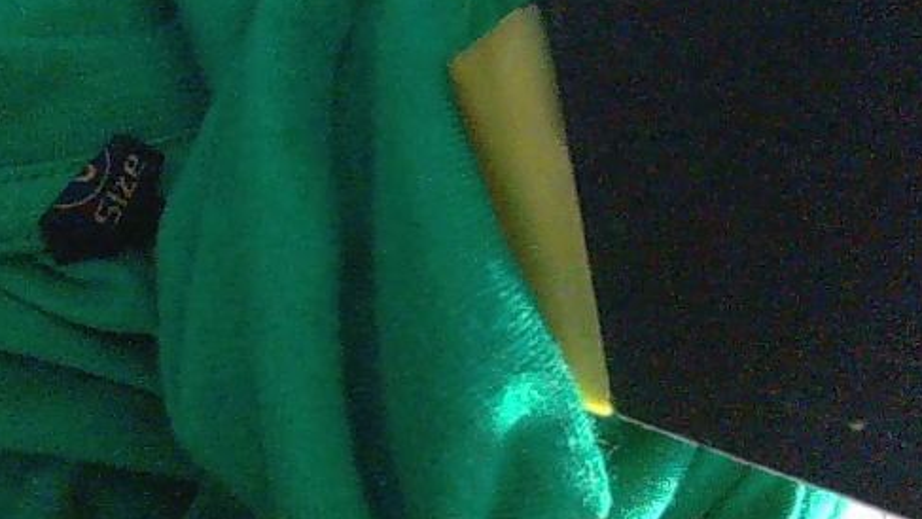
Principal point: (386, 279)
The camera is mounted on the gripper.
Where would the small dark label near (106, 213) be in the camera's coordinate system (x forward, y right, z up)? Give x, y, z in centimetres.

(9.4, -3.6, 0.8)

